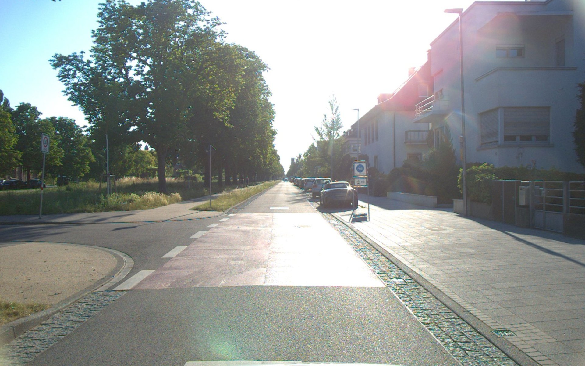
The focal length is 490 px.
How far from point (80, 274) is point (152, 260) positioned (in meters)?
1.60

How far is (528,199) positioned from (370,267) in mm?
7064

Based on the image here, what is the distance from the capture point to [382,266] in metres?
8.76

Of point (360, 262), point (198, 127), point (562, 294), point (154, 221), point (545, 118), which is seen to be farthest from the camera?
point (198, 127)

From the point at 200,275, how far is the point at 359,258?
3262mm

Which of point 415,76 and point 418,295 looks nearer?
point 418,295

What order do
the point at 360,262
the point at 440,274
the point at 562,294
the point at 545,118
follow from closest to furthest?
the point at 562,294 → the point at 440,274 → the point at 360,262 → the point at 545,118

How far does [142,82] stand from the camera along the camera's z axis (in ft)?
123

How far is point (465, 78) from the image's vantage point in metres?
26.0

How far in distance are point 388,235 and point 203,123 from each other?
128 feet

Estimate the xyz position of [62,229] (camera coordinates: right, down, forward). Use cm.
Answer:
(-732, 148, 1533)

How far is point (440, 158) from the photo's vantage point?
1019 inches

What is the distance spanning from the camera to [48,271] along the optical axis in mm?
8184

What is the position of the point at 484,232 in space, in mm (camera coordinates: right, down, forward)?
(4782, 1286, 12540)

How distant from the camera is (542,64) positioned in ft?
80.6

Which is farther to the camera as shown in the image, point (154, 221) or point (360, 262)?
point (154, 221)

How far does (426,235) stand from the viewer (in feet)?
41.3

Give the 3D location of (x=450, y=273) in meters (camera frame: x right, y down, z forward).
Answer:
(2.46, 1.43, 7.91)

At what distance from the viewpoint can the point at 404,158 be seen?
47.5 meters

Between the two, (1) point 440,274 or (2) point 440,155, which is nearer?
(1) point 440,274

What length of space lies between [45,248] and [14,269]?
310cm

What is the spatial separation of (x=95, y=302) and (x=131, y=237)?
23.4ft

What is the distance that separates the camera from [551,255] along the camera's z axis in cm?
888
